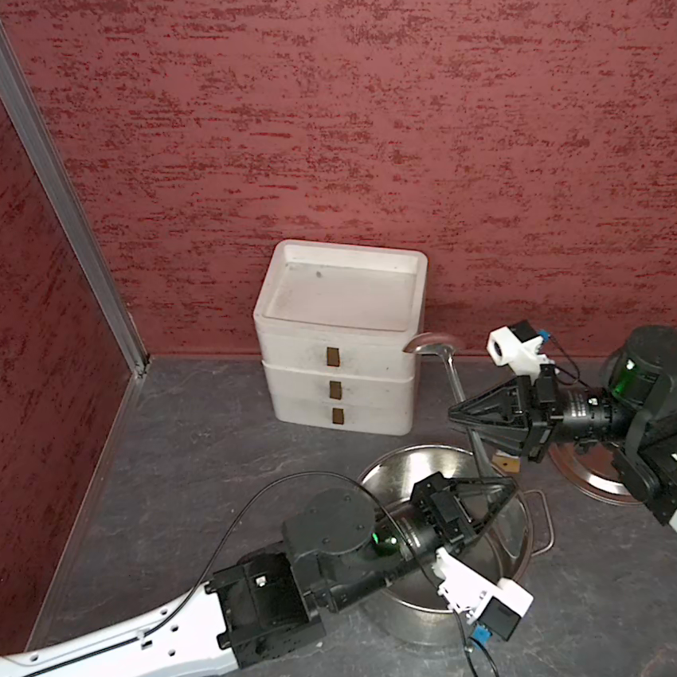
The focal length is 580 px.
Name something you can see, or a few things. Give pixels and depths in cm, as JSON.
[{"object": "white three-drawer organizer", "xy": [336, 325], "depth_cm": 93.6}]
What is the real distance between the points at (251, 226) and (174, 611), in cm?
75.1
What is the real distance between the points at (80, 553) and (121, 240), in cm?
55.9
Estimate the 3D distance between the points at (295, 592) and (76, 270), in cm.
83.7
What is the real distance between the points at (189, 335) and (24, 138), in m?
0.447
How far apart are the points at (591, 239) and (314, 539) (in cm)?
85.6
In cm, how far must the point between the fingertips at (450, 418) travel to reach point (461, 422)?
1.7
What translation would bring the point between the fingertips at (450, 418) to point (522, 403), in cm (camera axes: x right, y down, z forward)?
6.9, -1.5, -2.0
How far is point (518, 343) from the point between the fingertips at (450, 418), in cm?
11.3
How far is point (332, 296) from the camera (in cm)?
99.7
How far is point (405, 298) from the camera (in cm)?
99.2
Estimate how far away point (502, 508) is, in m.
0.536
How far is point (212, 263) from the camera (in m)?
1.083
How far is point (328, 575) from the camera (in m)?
0.445
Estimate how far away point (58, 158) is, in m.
0.929
